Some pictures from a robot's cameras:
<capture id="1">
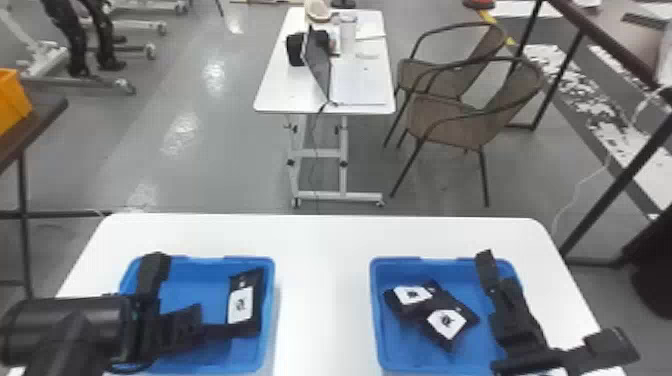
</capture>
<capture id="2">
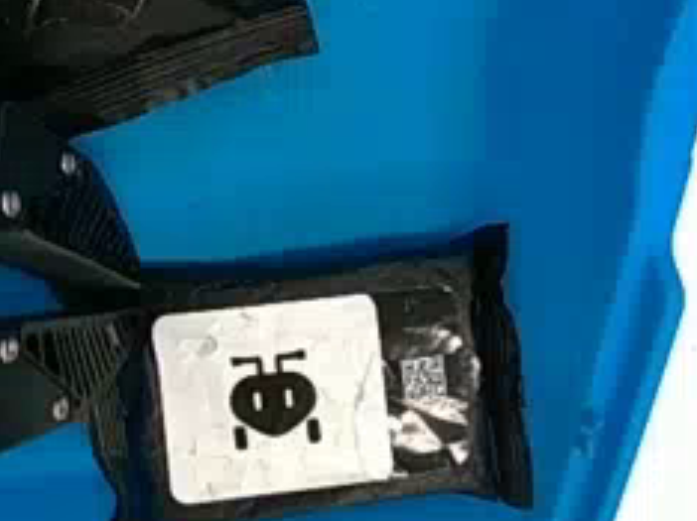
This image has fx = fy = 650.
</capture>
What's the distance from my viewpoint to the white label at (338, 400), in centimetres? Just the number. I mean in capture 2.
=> 18.9
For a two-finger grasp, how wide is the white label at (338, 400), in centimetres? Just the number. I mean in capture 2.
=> 6.3
